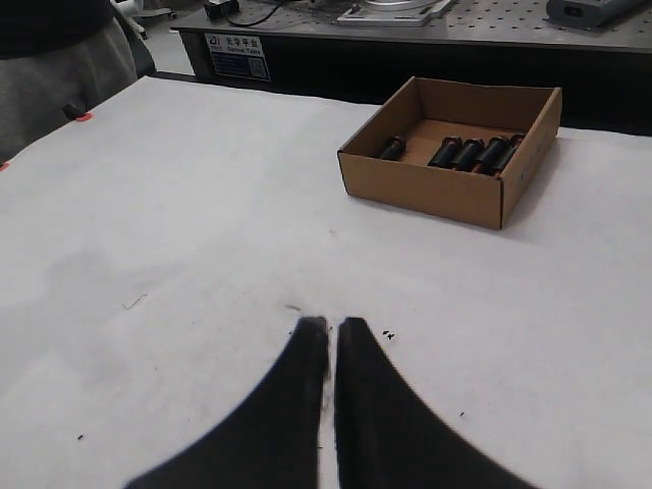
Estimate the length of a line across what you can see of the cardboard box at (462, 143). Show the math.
Actual span: about 16.3 cm
Edges: (367, 121), (540, 161)
Span in pixels = sqrt((540 - 367)^2 + (161 - 121)^2) = 178 px
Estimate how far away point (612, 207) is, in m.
0.394
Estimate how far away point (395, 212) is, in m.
0.439
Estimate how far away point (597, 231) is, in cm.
37.8
